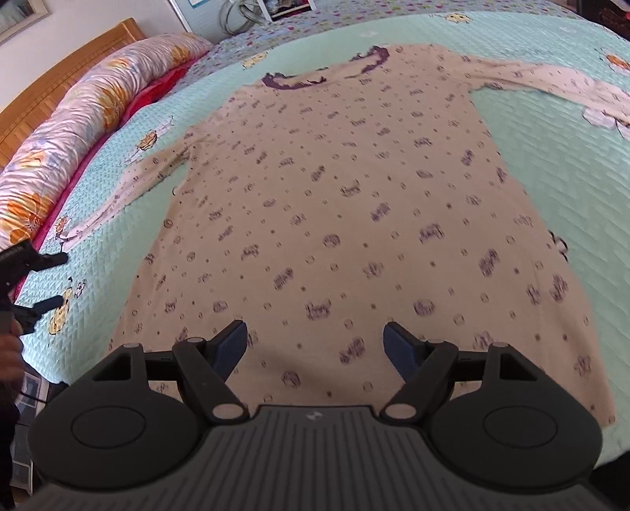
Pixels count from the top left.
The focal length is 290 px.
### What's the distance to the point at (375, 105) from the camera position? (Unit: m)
0.319 m

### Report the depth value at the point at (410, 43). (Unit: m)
0.439 m

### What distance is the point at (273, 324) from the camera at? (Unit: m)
0.200 m

